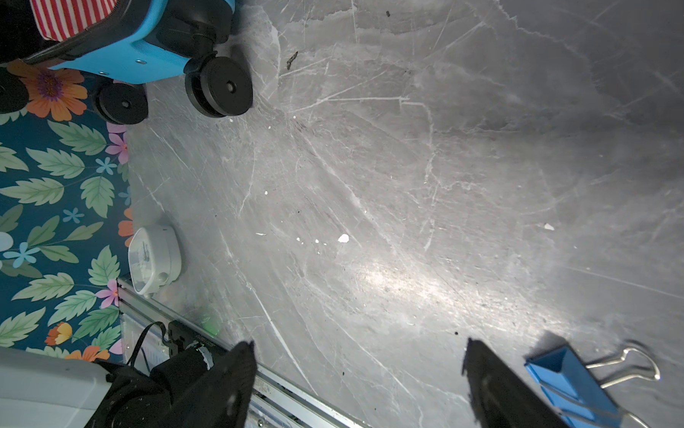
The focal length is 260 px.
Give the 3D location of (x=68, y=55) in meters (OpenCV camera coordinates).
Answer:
(-0.287, -0.157, 0.286)

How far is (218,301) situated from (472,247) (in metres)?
0.370

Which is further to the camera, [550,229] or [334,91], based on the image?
[334,91]

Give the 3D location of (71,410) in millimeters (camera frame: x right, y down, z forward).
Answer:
(-260, 177, 272)

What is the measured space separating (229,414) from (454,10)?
0.265 m

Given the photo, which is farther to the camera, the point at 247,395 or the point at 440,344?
the point at 440,344

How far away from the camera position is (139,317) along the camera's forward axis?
0.561m

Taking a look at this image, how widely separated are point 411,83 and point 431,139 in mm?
49

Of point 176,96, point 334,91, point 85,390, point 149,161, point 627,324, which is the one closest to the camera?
point 627,324

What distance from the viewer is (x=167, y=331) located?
1.625 feet

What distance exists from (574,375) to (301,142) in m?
0.294

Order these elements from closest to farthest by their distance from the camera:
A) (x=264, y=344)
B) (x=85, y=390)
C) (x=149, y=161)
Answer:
(x=85, y=390) < (x=264, y=344) < (x=149, y=161)

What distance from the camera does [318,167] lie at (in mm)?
280

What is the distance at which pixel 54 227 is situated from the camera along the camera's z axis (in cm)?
50.8

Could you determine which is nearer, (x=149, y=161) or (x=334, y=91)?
(x=334, y=91)

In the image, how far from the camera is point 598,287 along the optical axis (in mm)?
168

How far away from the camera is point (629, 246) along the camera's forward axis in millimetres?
157

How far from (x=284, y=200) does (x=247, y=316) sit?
0.576 ft

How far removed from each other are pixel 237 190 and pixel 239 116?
3.52 inches

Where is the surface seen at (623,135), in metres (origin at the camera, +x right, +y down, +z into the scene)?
(0.180, -0.047, 0.152)

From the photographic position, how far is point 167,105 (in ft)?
1.370

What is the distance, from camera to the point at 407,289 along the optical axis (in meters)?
0.243

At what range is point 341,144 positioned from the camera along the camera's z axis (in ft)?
0.857
